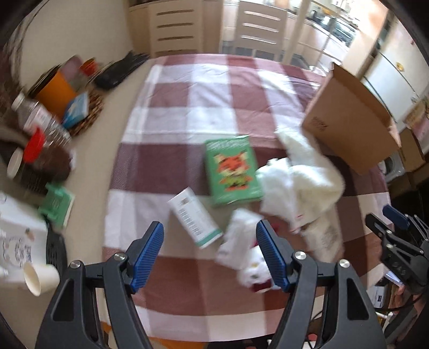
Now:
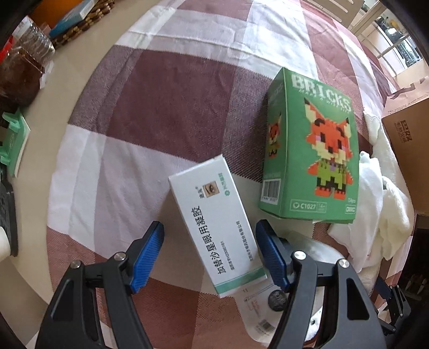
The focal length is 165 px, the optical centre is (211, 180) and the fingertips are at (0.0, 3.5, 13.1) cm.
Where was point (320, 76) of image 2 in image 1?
[238, 126]
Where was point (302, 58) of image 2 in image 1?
[224, 120]
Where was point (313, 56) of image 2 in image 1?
[233, 112]
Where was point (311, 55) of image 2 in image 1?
[232, 112]
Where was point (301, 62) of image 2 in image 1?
[223, 123]
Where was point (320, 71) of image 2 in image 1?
[238, 121]
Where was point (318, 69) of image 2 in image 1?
[237, 121]
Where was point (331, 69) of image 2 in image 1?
[247, 114]
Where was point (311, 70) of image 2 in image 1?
[230, 126]
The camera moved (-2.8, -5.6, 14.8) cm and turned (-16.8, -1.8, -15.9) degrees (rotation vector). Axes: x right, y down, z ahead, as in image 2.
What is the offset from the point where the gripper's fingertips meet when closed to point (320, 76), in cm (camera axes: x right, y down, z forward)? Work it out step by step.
Match in image 1: (238, 126)
Lens distortion: too large to triangulate
Depth by eye ≈ 14.0 cm
Right of the camera ≈ 13.5 cm
Down from the camera ≈ -12.8 cm
From the fingertips = (right, down, depth) - fingertips = (13.5, -12.8, 14.0) - (0.0, 3.5, 13.1) = (13.5, -16.3, 0.9) cm
Between the fingers? no
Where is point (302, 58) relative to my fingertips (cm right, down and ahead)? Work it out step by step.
Match in image 1: (224, 120)
Lens distortion: too large to triangulate
Depth by eye ≈ 13.7 cm
Right of the camera ≈ 11.2 cm
Down from the camera ≈ -14.9 cm
From the fingertips = (right, down, depth) - fingertips = (11.2, -14.9, 13.7) - (0.0, 3.5, 13.1) = (11.2, -18.4, 0.6) cm
Between the fingers? no
